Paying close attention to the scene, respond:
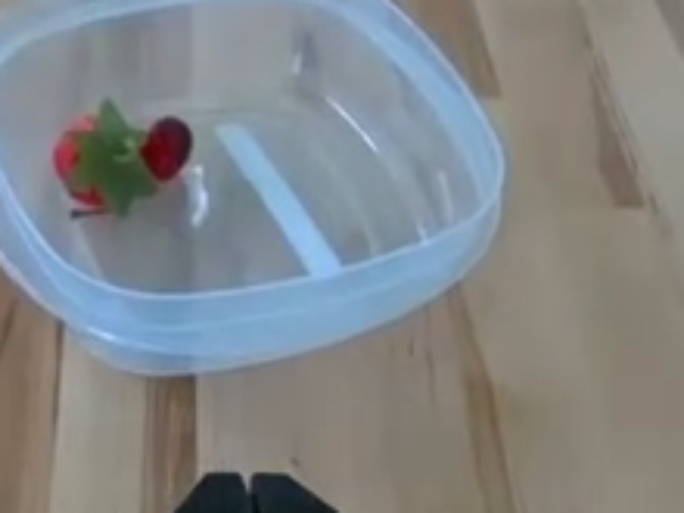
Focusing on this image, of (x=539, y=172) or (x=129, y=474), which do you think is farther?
(x=539, y=172)

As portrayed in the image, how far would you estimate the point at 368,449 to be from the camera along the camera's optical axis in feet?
1.055

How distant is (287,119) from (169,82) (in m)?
0.053

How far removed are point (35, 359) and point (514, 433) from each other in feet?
0.520

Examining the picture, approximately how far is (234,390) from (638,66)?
0.262 m

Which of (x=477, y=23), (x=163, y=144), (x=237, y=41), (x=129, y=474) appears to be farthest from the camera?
(x=477, y=23)

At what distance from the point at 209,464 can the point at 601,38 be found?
0.972ft

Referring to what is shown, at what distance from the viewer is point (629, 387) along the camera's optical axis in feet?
1.173

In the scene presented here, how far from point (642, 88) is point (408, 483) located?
240mm

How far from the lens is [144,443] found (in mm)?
308

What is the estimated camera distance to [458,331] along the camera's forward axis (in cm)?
36.1

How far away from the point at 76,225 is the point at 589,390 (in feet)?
0.621

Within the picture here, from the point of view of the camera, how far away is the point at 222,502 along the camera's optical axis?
0.310ft

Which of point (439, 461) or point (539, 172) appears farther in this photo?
point (539, 172)

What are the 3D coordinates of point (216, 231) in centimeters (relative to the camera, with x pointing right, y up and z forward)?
(-4.8, 0.9, 37.5)

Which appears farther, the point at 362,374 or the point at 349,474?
the point at 362,374

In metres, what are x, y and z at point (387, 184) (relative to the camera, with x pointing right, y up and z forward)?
(0.016, 0.027, 0.407)

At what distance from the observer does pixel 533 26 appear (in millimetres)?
497

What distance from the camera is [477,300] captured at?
37.3 centimetres

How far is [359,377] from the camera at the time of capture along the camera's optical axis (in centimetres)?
34.0

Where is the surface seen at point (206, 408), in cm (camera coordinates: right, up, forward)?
(-4.4, -4.9, 32.1)

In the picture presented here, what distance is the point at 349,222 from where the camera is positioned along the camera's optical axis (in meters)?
0.388

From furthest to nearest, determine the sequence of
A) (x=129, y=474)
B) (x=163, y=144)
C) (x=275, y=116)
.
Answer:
(x=275, y=116)
(x=163, y=144)
(x=129, y=474)
